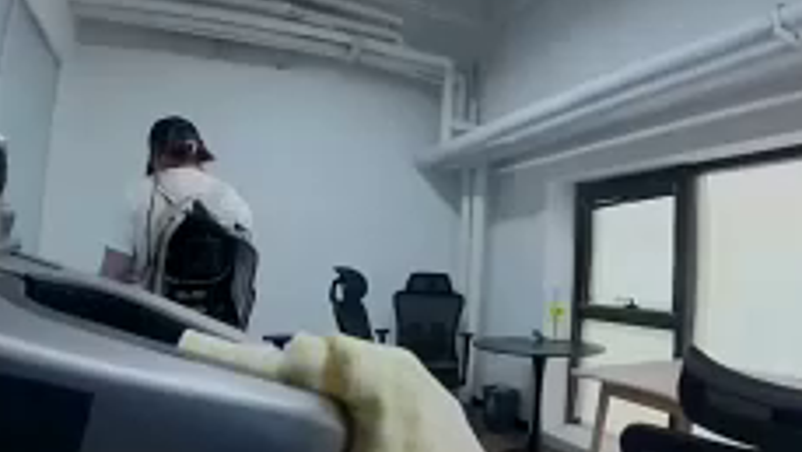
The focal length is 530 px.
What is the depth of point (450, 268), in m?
4.689
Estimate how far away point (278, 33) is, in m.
3.782
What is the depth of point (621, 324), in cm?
345.1
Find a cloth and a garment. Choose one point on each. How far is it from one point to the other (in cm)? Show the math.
Cloth: pixel (415, 443), depth ~ 13.3 cm
Garment: pixel (159, 197), depth ~ 174.5 cm
Gap in the image plane ~ 89.4 cm
Depth gap = 174.5 - 13.3 = 161.2 cm
Distance = sqrt(gap in the image plane**2 + depth gap**2) = sqrt(89.4**2 + 161.2**2) = 184.3 cm
